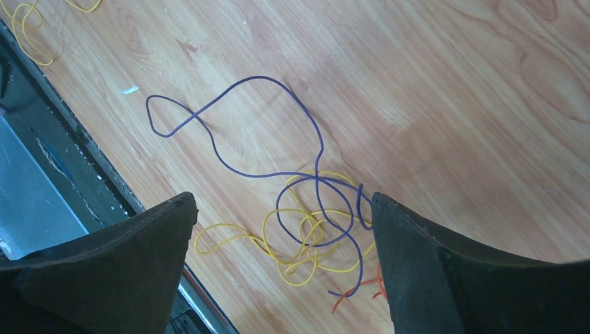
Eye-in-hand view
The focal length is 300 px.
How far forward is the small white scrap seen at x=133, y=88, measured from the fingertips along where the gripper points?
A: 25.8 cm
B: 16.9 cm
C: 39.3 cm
B: 16.9 cm
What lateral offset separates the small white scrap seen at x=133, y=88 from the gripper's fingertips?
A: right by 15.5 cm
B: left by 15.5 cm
B: left by 15.5 cm
